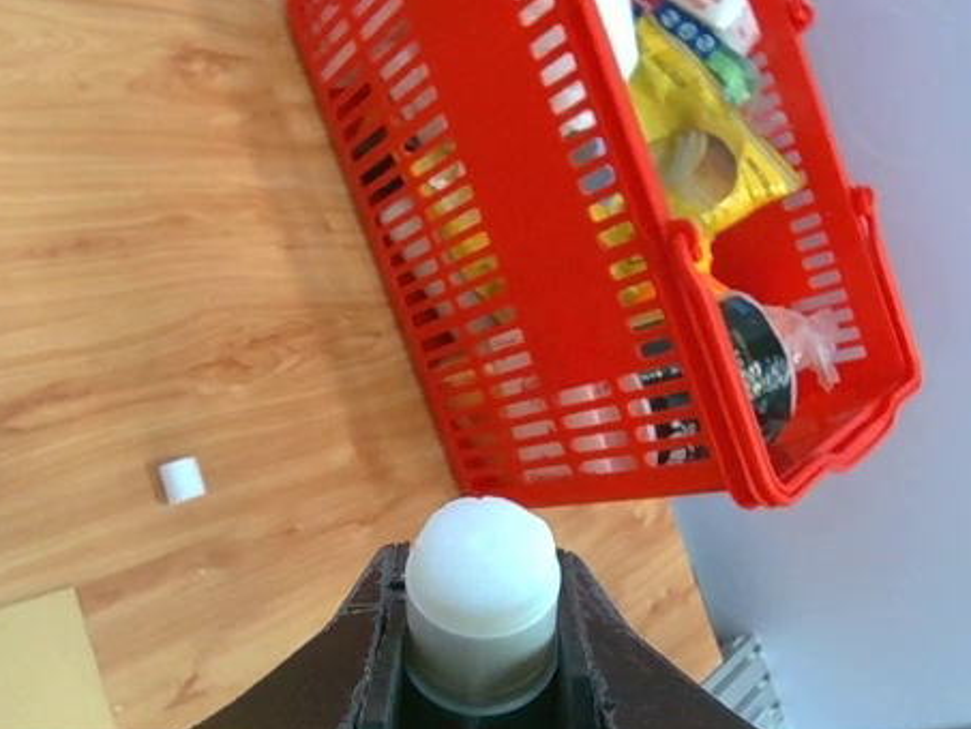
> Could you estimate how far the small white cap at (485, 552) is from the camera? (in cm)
The camera is 10.4 centimeters from the small white cap at (485, 552).
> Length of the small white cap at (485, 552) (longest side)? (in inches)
Maybe 1.0 inches.
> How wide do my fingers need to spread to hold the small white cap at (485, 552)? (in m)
Around 0.017 meters, I'd say.
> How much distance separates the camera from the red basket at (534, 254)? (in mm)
Its depth is about 545 millimeters.
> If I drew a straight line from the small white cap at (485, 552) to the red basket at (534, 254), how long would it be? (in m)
roughly 0.460 meters
